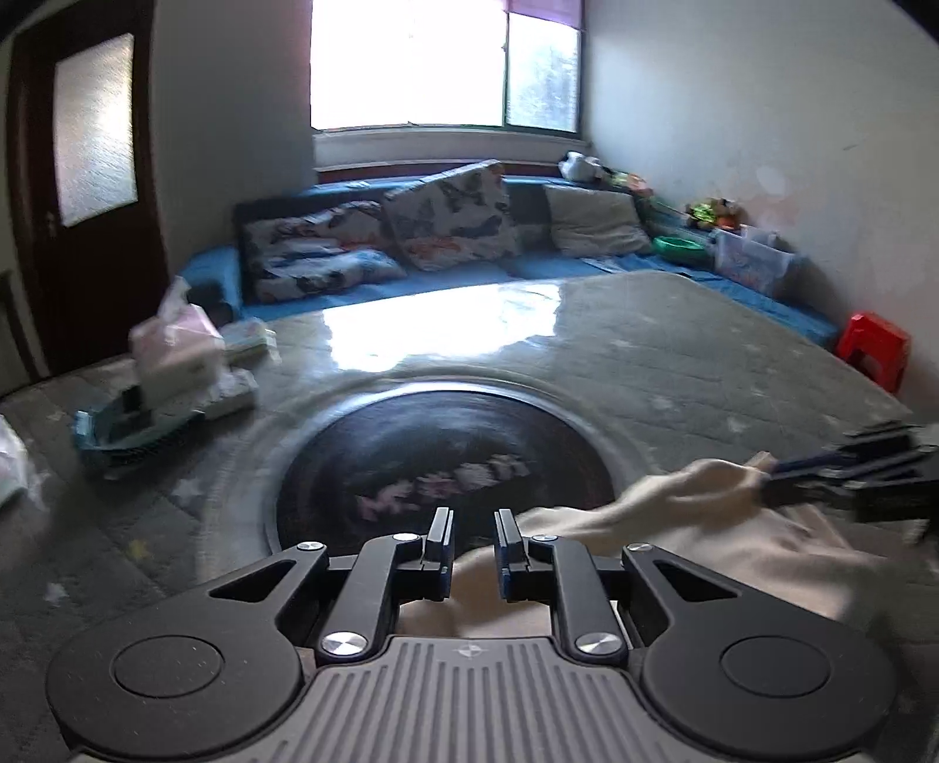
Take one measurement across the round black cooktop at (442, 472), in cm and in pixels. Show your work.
Actual size ≈ 22.5 cm
Opposite edges: (285, 473), (607, 471)
Size in the image = √((607 − 285)² + (473 − 471)²) = 322 px
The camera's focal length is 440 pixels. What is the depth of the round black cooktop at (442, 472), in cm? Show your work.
Depth = focal length × actual size ÷ size in the image = 440 × 22.5 ÷ 322 = 30.7 cm
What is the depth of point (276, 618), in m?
0.064
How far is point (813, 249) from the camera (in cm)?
157.5
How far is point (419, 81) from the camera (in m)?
2.230
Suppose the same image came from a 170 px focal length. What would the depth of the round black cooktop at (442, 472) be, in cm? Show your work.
Depth = focal length × actual size ÷ size in the image = 170 × 22.5 ÷ 322 = 11.9 cm
